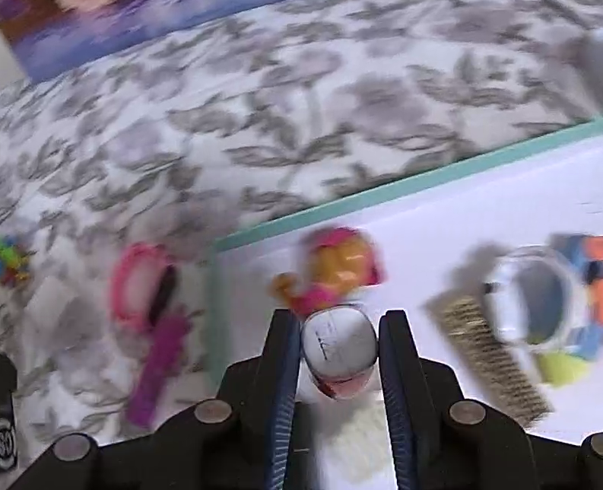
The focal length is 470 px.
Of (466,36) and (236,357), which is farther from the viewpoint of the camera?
(466,36)

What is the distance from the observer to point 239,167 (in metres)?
0.35

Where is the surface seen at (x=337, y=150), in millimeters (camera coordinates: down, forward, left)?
(-67, 328, -25)

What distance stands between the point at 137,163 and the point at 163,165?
2.8 cm

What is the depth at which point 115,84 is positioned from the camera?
18.01 inches

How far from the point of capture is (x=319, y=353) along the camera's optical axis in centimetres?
11.6

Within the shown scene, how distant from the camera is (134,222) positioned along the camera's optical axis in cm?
35.7

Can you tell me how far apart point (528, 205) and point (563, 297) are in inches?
2.87

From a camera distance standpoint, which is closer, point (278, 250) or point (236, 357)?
point (236, 357)

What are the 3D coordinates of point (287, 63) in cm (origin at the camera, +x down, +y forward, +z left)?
(-15.7, 38.5, 1.4)

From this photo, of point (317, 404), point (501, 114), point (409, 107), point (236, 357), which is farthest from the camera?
point (409, 107)

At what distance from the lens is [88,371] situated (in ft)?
1.02

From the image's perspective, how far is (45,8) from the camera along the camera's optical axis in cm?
43.7

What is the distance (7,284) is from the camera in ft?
1.24

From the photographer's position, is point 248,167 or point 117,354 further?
point 248,167

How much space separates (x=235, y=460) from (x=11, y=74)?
693mm

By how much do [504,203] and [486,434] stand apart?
22.9 cm

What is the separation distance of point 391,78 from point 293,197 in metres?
0.12

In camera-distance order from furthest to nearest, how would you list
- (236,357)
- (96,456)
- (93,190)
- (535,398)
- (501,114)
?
(93,190)
(501,114)
(236,357)
(535,398)
(96,456)

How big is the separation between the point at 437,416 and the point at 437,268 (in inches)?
7.77

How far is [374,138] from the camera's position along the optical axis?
325mm

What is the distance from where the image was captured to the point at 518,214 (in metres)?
0.27

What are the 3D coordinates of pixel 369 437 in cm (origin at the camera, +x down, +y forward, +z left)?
(10.5, 23.8, -3.5)
